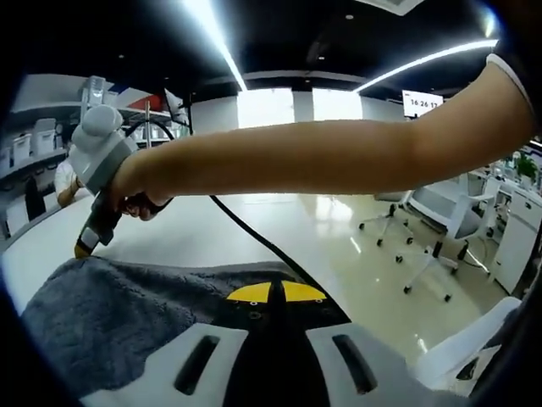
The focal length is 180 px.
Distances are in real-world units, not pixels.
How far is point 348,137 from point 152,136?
369.7 centimetres

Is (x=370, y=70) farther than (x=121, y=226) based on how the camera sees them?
Yes

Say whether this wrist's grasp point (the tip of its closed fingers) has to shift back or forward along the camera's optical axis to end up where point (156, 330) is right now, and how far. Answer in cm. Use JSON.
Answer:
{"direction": "back", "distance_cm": 5.1}

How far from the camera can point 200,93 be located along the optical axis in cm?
405.8

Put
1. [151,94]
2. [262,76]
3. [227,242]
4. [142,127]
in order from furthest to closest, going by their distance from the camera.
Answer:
[262,76]
[151,94]
[142,127]
[227,242]

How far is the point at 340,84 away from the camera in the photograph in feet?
13.320

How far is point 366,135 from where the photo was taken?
112mm

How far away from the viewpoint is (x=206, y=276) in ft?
0.414

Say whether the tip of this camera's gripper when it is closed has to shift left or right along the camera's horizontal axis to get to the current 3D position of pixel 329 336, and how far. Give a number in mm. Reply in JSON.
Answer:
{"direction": "right", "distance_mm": 24}

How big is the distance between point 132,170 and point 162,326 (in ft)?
0.400

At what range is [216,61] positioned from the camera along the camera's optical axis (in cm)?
268.5

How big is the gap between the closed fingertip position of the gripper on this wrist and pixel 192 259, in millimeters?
87

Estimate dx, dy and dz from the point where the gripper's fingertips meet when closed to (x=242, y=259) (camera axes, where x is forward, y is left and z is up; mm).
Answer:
(37, 27, -3)

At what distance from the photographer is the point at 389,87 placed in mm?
3444

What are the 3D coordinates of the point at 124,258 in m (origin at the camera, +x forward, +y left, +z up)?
(0.152, 0.181, -0.067)

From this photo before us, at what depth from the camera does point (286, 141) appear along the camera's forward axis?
0.117 m

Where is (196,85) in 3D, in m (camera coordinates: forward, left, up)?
(3.535, 1.979, 3.001)

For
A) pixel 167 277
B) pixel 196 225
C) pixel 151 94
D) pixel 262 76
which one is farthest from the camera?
pixel 262 76

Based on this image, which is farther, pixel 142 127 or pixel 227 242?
pixel 142 127

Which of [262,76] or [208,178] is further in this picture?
[262,76]

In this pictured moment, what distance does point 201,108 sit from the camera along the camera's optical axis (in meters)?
4.334

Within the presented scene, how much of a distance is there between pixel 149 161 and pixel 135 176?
0.065 ft

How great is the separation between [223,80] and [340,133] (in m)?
4.885

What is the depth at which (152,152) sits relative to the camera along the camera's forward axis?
0.118 m

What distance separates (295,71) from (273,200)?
4.703m

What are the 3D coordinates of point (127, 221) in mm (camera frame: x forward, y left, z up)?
(258, 284, -37)

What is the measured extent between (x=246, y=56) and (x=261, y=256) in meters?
4.062
